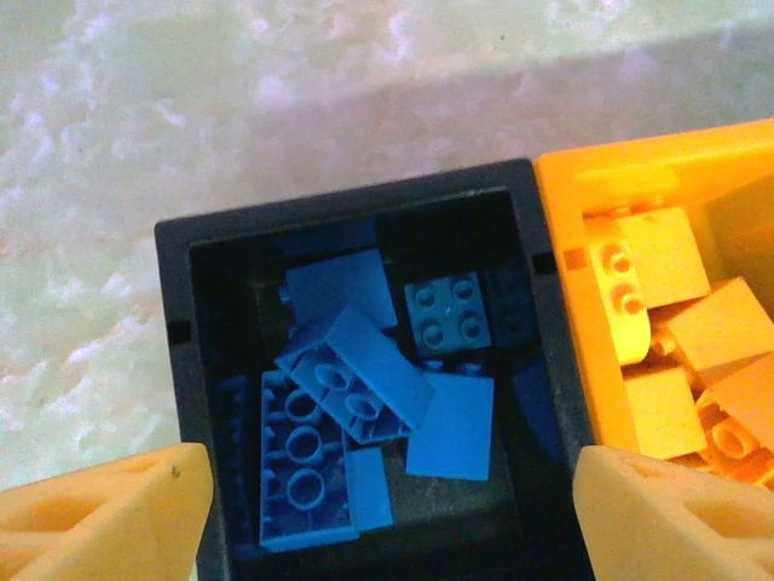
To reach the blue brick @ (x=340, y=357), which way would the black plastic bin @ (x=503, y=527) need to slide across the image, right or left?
left
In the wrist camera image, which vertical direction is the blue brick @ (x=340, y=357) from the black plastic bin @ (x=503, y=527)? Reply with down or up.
up
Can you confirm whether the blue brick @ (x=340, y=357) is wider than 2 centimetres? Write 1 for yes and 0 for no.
1
